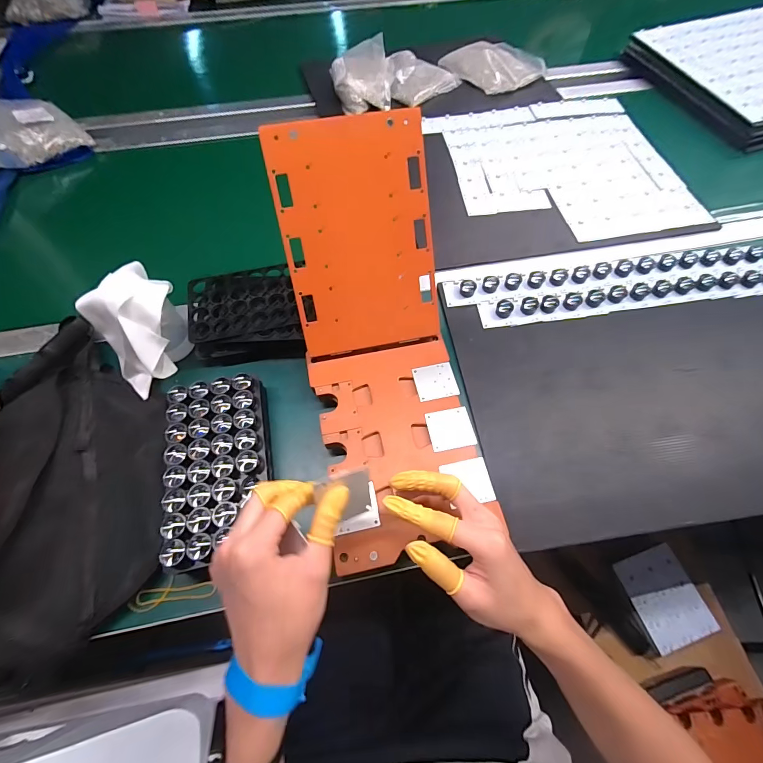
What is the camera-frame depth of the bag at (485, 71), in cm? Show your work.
Edges: (438, 62), (546, 71)
Physical span parallel to the image plane ≈ 23.0 cm
Span in pixels = √((546 - 438)² + (71 - 62)²) = 108 px
Focal length ≈ 370 px
Distance = focal length × physical span / span in pixels = 370 × 23.0 / 108 = 78.8 cm
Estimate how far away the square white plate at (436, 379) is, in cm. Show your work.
Edges: (415, 386), (455, 378)
Physical span parallel to the image plane ≈ 4.8 cm
Span in pixels = √((455 - 415)² + (386 - 378)²) = 41 px
Distance = focal length × physical span / span in pixels = 370 × 4.8 / 41 = 43.3 cm
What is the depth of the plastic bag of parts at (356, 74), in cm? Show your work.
Edges: (361, 42), (361, 114)
Physical span parallel to the image plane ≈ 14.4 cm
Span in pixels = 114 - 42 = 72 px
Distance = focal length × physical span / span in pixels = 370 × 14.4 / 72 = 74.0 cm
